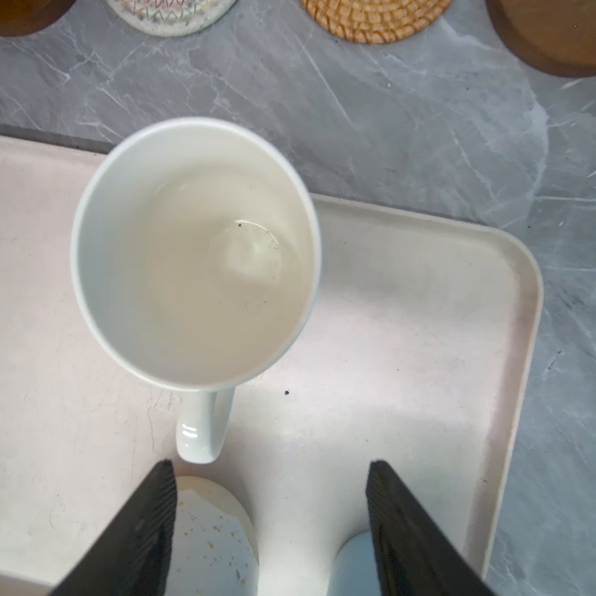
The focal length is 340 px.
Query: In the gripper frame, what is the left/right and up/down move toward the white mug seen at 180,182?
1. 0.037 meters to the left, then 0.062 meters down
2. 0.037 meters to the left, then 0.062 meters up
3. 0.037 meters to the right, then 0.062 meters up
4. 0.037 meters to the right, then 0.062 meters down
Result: 2.
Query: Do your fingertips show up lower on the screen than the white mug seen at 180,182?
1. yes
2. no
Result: 1.
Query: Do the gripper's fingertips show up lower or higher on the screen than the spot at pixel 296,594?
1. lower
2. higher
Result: 2.
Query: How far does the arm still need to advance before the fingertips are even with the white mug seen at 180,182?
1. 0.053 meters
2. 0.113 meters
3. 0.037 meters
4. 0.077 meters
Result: 4.
